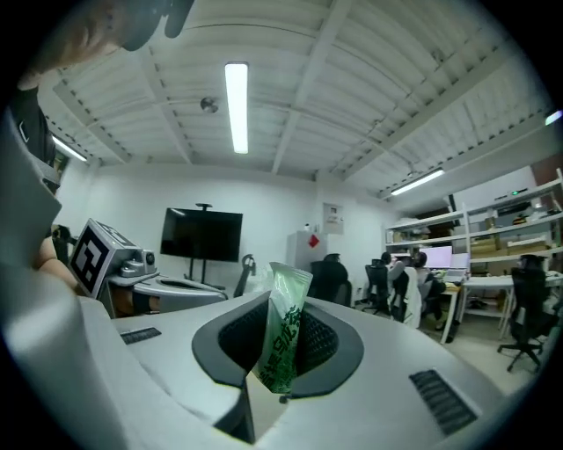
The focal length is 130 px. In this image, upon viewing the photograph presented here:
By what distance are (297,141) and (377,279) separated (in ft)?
13.51

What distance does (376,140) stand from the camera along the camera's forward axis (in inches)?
89.37

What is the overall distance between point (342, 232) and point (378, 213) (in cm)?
212.0

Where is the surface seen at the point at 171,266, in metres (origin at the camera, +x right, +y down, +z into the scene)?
(-2.494, 0.935, 2.637)

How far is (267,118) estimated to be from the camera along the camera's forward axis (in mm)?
2160

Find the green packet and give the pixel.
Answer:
(284, 334)

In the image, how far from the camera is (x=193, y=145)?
279.4 centimetres

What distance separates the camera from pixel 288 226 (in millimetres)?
3504

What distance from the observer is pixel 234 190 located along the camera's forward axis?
338.3 centimetres

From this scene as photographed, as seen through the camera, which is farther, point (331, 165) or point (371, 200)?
point (371, 200)

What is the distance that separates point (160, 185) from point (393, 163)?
6.60 metres

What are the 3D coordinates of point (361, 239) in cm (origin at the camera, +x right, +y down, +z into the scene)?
(273.4, 38.1, 382.7)

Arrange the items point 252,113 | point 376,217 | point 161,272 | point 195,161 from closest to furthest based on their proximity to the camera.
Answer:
point 252,113 → point 161,272 → point 195,161 → point 376,217

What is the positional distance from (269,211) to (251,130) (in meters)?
1.98

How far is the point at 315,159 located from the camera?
10.958 feet

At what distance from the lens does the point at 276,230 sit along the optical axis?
134.36 inches

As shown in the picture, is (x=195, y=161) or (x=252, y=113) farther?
(x=195, y=161)

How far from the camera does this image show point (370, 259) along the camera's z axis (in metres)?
3.82
